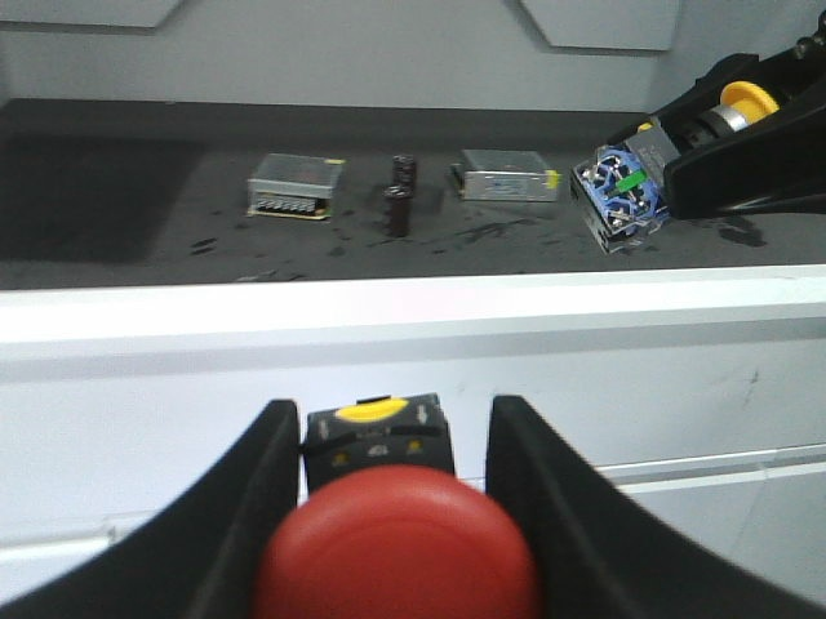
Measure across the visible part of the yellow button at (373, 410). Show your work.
Real size ≈ 1.3 cm
Opposite edges: (340, 417), (406, 405)
Apparent size = √((406 − 340)² + (417 − 405)²) = 67 px
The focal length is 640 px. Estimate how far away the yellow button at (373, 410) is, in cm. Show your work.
Depth = focal length × real size ÷ apparent size = 640 × 1.3 ÷ 67 = 12.4 cm
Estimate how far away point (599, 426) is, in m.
0.657
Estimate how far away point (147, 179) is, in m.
0.768
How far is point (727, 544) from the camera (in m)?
0.832
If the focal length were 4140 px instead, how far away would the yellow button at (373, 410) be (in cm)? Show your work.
Depth = focal length × real size ÷ apparent size = 4140 × 1.3 ÷ 67 = 80.3 cm
